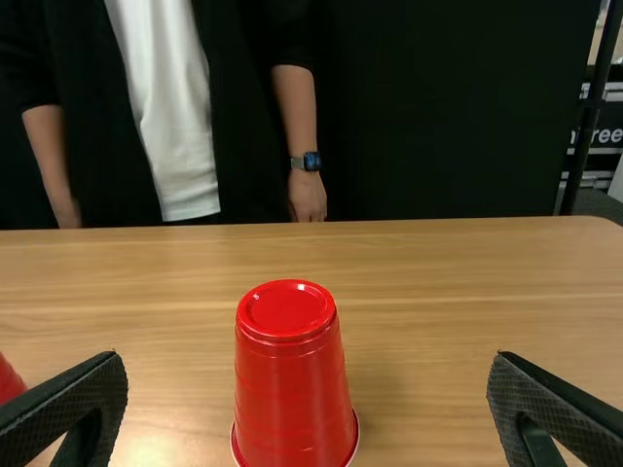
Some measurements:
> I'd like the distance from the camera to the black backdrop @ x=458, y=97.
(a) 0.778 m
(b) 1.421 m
(a)
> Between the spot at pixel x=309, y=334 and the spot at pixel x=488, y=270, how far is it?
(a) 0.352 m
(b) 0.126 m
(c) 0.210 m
(a)
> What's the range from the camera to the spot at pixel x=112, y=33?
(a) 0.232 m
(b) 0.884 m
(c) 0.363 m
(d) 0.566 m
(d)
